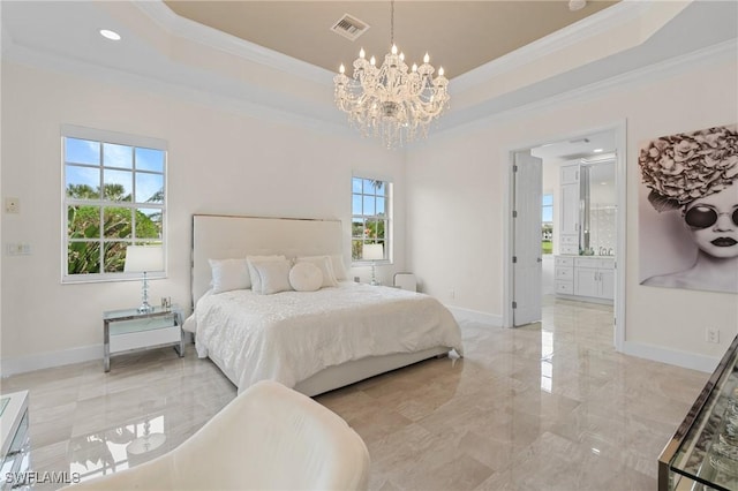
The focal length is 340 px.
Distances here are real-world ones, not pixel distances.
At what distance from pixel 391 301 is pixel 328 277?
47.6 inches

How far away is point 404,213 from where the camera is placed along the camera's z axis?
6043 millimetres

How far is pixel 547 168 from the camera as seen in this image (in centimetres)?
740

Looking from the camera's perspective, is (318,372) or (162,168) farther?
(162,168)

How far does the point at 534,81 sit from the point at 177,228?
166 inches

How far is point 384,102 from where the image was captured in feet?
8.73

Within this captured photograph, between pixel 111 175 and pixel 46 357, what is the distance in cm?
183

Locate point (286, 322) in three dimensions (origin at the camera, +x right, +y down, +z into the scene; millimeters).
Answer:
(-602, 560, 2484)

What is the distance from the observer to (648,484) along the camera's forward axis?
1688mm

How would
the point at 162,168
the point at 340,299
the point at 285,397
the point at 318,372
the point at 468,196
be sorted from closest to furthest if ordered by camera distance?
the point at 285,397, the point at 318,372, the point at 340,299, the point at 162,168, the point at 468,196

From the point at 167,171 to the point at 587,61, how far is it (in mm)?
4435

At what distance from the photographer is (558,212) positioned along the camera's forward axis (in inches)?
283

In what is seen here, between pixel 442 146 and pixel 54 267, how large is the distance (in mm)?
4987

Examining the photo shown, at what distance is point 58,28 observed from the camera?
2.72m

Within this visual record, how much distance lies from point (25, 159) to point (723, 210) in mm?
6254

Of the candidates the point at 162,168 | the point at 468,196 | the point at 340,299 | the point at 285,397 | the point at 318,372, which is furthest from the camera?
the point at 468,196

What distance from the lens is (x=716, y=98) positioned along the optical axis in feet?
10.00

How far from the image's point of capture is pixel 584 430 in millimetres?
2172

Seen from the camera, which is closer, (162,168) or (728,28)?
(728,28)

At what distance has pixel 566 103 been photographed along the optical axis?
3.97 m

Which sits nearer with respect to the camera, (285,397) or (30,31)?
(285,397)

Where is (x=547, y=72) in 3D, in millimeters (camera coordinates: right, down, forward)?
(1850, -1802, 3533)

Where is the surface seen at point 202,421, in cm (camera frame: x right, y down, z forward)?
(-113, 119, 230)
